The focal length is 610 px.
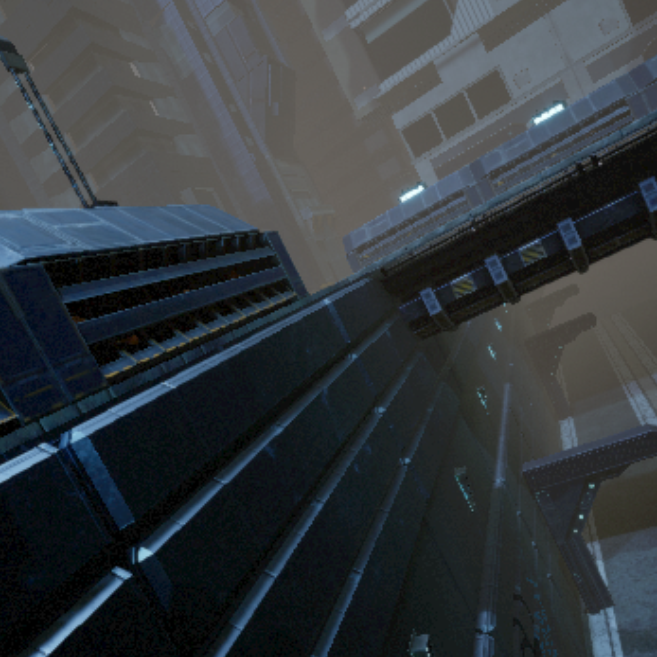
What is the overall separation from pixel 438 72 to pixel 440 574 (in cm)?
4705

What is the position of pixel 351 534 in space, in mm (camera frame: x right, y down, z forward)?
(242, 2377, 6712)

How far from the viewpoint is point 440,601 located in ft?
28.8

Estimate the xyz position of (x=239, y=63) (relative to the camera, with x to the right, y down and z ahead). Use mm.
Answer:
(-7130, -19713, 49014)

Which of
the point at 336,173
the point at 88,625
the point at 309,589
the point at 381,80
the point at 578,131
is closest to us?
the point at 88,625

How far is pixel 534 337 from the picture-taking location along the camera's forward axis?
113 ft

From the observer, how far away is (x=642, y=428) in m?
17.0

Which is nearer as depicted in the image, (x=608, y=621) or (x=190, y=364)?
(x=190, y=364)

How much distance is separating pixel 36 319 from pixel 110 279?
1251 mm

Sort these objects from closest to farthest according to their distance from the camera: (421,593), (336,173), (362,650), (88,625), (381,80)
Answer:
(88,625)
(362,650)
(421,593)
(381,80)
(336,173)

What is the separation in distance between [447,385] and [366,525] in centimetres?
744

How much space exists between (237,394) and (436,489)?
6.19m

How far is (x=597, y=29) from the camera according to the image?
46.9 m

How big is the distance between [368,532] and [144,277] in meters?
4.05

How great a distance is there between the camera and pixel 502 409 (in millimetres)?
20963

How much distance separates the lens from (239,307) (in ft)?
26.9

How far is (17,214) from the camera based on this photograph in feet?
19.0

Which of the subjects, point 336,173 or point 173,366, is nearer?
point 173,366

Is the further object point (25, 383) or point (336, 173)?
point (336, 173)

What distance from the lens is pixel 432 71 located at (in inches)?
2066

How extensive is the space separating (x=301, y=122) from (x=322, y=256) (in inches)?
958

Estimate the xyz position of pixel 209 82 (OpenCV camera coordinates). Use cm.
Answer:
(-910, -1771, 4697)

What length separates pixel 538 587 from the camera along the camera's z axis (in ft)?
45.0
